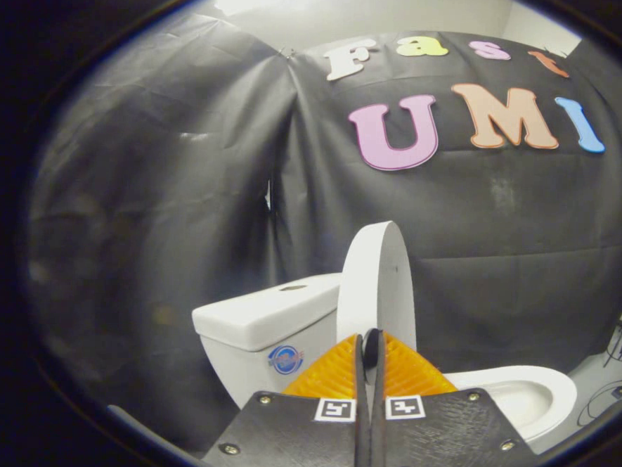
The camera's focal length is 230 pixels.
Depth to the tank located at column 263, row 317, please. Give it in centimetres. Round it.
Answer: Roughly 23cm
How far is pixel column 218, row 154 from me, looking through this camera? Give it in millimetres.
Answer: Roughly 590mm
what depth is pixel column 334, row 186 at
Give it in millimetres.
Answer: Roughly 782mm
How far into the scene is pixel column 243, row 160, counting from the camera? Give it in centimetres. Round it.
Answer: Roughly 64cm
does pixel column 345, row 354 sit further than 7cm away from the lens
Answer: Yes
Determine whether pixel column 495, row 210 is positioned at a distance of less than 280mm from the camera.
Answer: No
